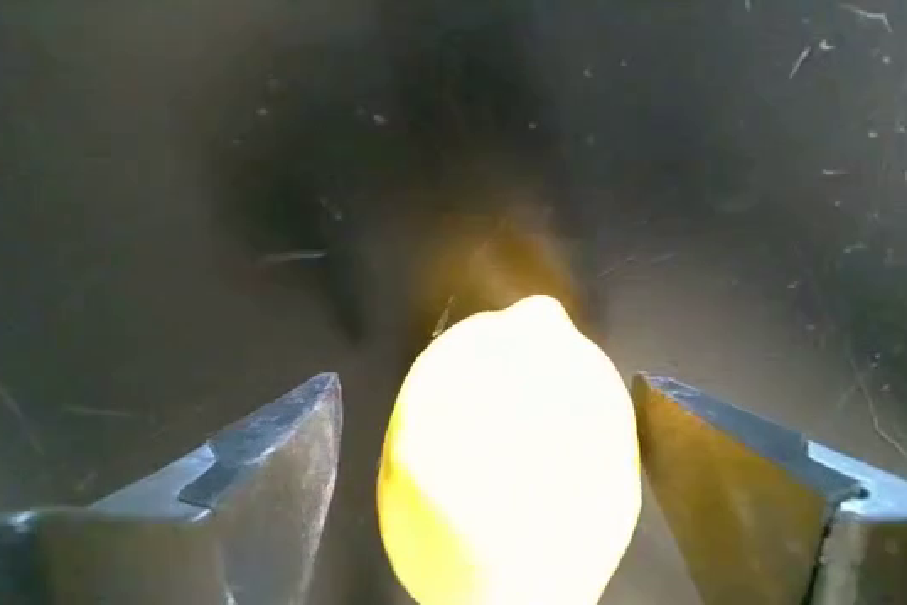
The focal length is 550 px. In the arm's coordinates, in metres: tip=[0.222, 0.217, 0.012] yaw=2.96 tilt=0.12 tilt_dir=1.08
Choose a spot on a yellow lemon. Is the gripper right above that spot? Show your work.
Yellow lemon: at (511, 445)
Spot straight below the gripper: (500, 396)
Offset right in the picture ≈ 0.001 m
Offset up in the picture ≈ 0.000 m
Picture right, in the arm's axes = (cos(yaw), sin(yaw)) = (cos(2.96), sin(2.96)) = (-0.984, 0.181)
Picture up, in the arm's axes = (-sin(yaw), cos(yaw)) = (-0.181, -0.984)
Move = offset right × picture right + offset up × picture up = 0.001 × (-0.984, 0.181) + 0.000 × (-0.181, -0.984) = (-0.001, 0.000) m
New position = tip + move = (0.222, 0.217) + (-0.001, 0.000) = (0.221, 0.217) m
Distance to move = √((-0.001)² + 0.000²) = 0.001 m
Lined up (within 0.02 m)? 0.001 < 0.02, so yes
